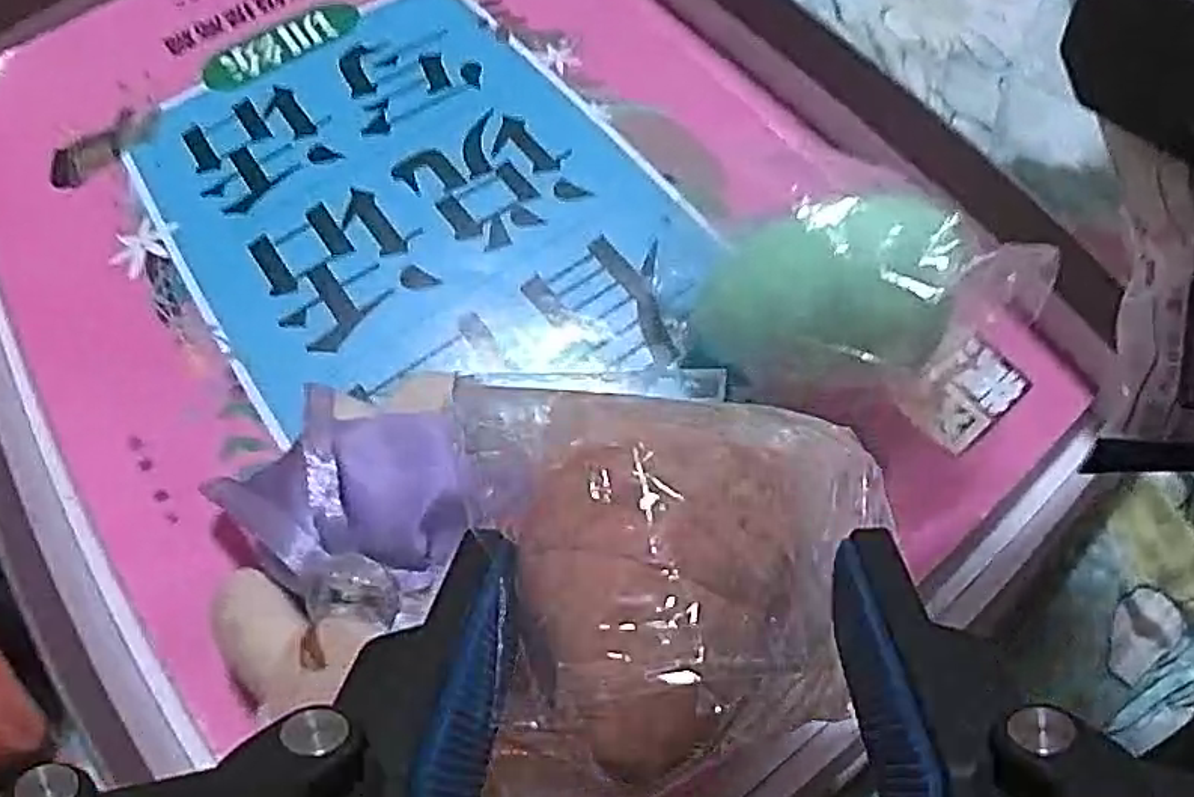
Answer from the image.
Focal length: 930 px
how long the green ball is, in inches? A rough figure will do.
2in
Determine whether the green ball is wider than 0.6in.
Yes
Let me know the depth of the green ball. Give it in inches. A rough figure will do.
7in
